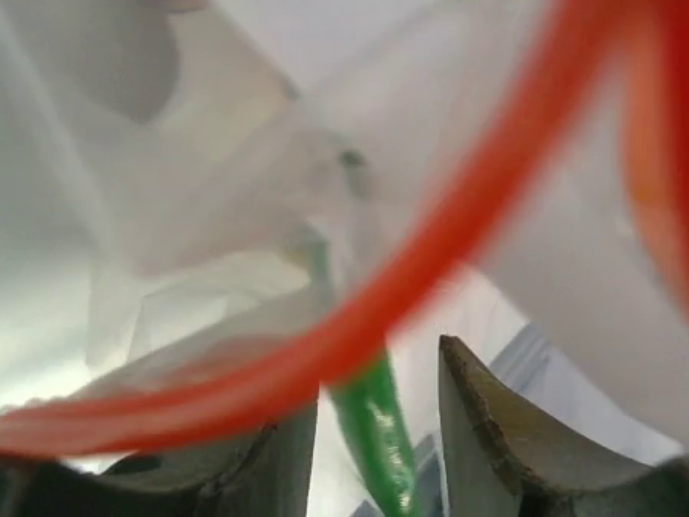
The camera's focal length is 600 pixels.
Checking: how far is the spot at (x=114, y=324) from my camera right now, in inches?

7 inches

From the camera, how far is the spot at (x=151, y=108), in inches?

6 inches

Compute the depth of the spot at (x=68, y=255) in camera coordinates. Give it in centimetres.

15 centimetres

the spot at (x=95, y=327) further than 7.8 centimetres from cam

Yes

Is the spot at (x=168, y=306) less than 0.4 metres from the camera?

Yes

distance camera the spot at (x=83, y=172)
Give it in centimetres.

15 centimetres

